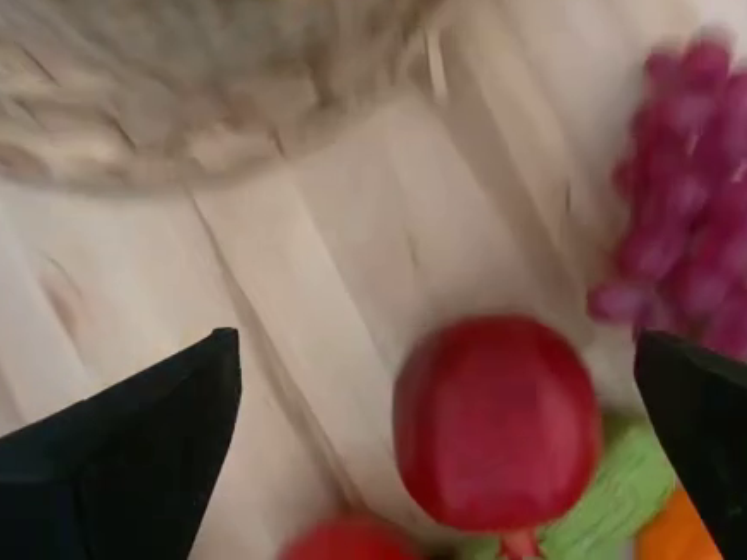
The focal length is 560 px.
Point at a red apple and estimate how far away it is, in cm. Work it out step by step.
Position in the image: (496, 420)
Opposite edges: (446, 524), (546, 325)
Apparent span = sqrt((546 - 446)^2 + (524 - 325)^2) = 223 px
Actual span: about 8.0 cm
Distance = focal length * actual span / apparent span = 560 * 8.0 / 223 = 20.1 cm
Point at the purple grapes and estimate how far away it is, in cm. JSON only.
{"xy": [717, 201], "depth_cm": 19.1}
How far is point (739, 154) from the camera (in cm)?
18.6
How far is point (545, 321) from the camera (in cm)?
25.0
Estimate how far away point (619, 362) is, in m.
0.247
